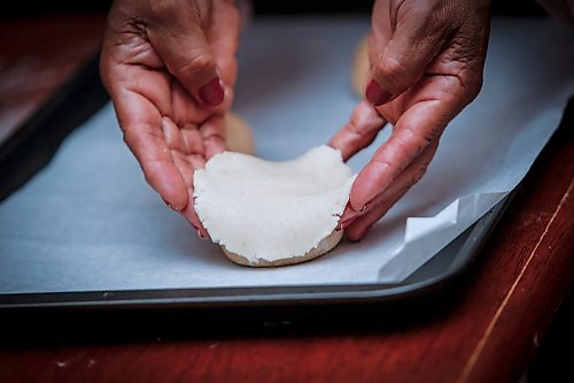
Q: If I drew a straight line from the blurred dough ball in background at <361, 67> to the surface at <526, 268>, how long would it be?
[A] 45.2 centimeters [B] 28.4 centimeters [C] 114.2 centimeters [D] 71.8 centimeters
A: B
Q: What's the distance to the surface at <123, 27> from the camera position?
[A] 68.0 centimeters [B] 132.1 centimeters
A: A
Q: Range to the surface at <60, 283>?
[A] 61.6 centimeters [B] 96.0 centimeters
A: A
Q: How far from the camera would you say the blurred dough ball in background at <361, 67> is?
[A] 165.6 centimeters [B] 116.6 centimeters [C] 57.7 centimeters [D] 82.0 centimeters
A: D
